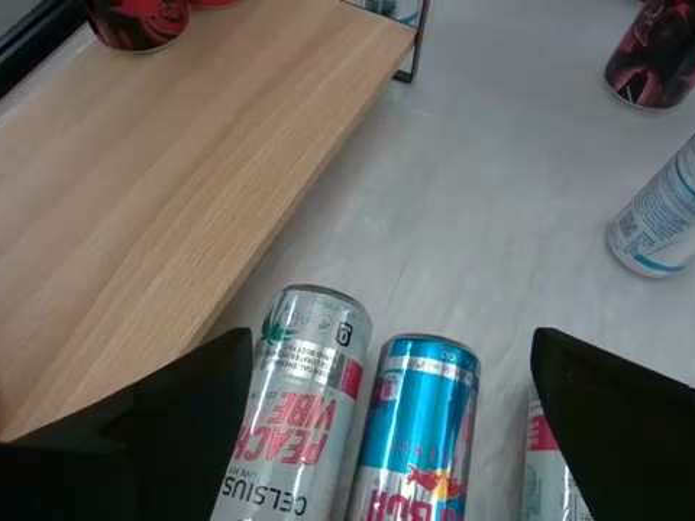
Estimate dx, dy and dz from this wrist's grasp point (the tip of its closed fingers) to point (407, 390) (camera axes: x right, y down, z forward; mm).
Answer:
(18, 40, 107)

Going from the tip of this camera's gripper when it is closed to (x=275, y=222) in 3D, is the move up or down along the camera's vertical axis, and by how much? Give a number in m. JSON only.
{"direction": "up", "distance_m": 0.041}

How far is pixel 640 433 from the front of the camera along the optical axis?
0.234 feet

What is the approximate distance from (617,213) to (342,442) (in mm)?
254

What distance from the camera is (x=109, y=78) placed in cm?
30.5

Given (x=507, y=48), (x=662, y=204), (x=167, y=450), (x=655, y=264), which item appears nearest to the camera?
(x=167, y=450)

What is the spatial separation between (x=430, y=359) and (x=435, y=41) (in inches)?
12.03

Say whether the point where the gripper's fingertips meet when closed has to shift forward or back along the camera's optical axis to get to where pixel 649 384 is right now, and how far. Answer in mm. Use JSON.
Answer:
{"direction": "back", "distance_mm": 35}

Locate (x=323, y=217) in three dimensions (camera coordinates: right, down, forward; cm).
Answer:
(-1.6, -2.9, 31.9)

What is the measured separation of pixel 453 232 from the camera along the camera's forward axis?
1.039ft

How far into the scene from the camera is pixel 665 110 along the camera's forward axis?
37.9 cm

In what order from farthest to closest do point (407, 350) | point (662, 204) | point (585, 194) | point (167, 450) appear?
1. point (585, 194)
2. point (662, 204)
3. point (407, 350)
4. point (167, 450)

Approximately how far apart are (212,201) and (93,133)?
0.092 metres

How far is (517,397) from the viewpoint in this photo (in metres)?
0.266

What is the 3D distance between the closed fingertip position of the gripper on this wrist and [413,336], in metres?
0.125

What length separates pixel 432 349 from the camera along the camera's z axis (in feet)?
0.735

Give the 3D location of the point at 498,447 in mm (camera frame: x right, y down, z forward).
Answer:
(82, 102, 252)

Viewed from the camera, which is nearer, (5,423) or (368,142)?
(5,423)

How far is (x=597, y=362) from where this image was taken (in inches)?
3.33

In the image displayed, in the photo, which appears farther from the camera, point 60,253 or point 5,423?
point 60,253

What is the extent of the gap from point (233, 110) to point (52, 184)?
113mm

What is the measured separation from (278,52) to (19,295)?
21.9 centimetres

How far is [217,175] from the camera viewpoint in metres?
0.270

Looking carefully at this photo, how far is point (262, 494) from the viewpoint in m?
0.185

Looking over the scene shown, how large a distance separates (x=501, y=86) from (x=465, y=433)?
0.291 metres

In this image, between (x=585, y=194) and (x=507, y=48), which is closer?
(x=585, y=194)

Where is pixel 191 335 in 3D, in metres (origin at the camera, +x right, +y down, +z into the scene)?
(-0.075, 0.036, 0.225)
